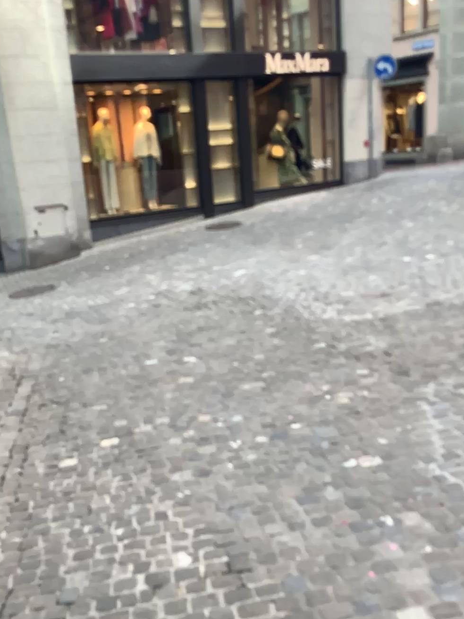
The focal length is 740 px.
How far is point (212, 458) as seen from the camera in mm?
3859

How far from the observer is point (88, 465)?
158 inches

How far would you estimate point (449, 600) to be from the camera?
2.39 m

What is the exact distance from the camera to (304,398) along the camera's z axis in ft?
15.2

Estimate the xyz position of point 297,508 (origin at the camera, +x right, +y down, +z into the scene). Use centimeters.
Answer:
(28, 87, 319)

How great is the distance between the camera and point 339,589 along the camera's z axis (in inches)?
99.7

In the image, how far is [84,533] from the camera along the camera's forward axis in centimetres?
322

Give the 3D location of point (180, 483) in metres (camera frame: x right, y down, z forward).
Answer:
(-0.25, 0.86, 3.60)

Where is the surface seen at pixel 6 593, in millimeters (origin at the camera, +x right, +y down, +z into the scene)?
(-876, 1104, 2800)

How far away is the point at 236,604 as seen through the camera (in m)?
2.53

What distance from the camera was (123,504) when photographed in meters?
3.45

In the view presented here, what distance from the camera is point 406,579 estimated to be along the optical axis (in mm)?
2539
